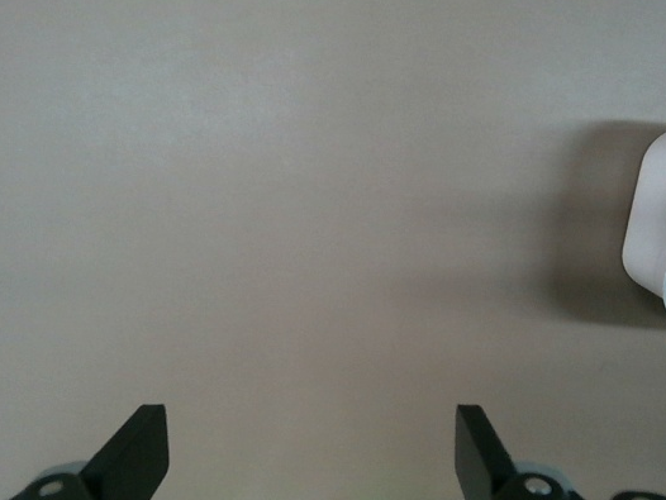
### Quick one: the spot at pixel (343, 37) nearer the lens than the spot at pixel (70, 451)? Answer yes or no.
Yes

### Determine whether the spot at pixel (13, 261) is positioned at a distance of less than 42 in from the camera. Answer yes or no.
Yes

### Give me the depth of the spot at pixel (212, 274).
Looks like 25.7 in.

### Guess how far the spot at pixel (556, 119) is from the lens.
Maybe 23.0 in.

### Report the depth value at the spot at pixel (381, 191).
I'd say 24.2 in.

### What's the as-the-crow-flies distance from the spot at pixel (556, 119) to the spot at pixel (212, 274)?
I get 18.7 in.

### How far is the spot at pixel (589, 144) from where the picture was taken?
23.2 in from the camera.

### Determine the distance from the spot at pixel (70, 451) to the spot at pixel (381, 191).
They're about 23.2 in apart.

